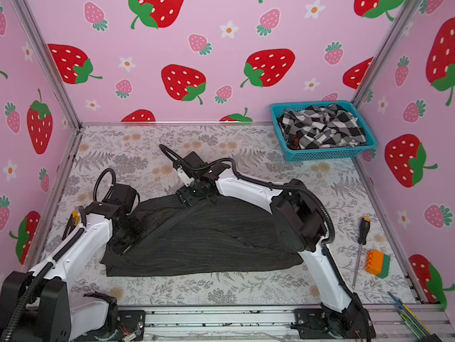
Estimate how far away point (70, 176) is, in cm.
106.7
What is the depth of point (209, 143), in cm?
117.0
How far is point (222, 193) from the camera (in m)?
0.721
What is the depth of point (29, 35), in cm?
91.8
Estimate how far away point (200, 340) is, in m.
0.744
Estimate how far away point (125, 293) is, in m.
0.810
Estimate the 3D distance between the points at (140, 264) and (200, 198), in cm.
26.7
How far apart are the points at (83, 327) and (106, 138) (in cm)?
76.5
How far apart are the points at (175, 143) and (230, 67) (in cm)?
37.2
